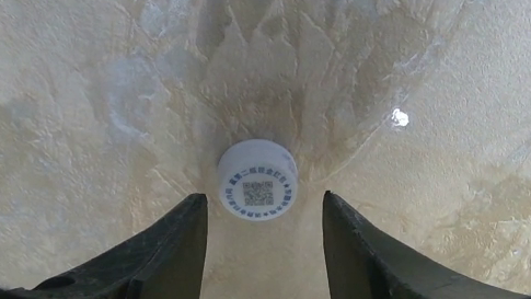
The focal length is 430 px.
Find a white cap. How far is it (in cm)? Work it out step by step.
Location: (256, 170)
Endpoints: (257, 139), (257, 220)
Span in the image = 220 - 139 = 81 px
Real span: about 3.1 cm
Depth = focal length * real span / span in the image = 430 * 3.1 / 81 = 16.5 cm
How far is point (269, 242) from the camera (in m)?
0.191
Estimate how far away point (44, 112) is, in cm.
15.1
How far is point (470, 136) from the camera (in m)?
0.161
